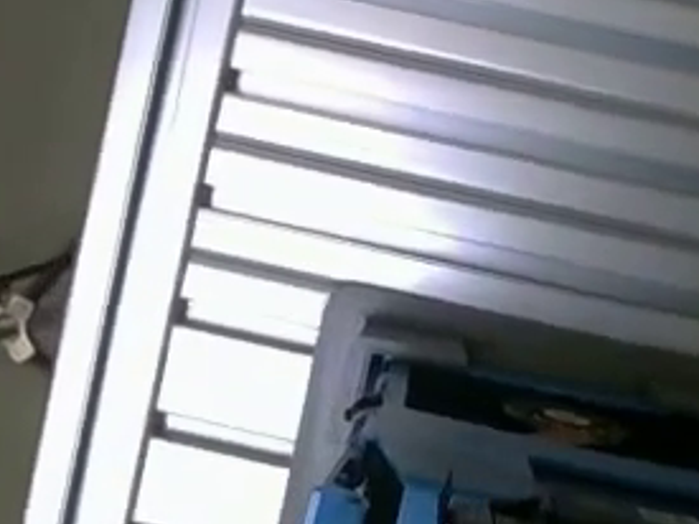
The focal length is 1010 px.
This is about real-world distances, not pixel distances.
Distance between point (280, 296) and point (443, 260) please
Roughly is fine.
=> 0.06 m
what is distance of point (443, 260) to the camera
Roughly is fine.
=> 0.34 m
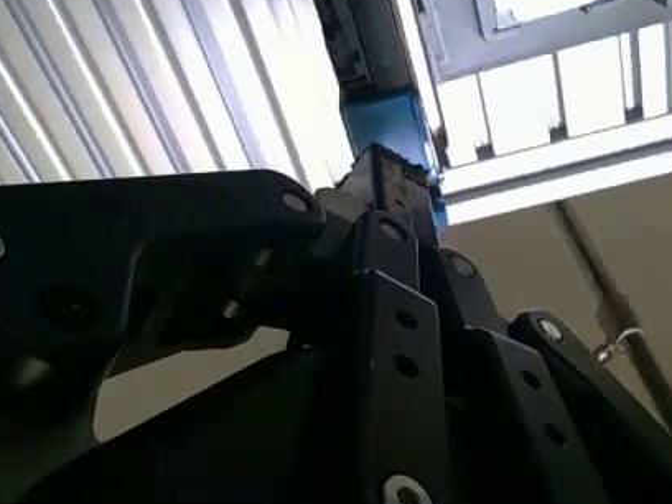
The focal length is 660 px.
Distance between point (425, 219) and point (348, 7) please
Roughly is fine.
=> 0.06 m
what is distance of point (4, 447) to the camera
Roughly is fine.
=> 0.07 m
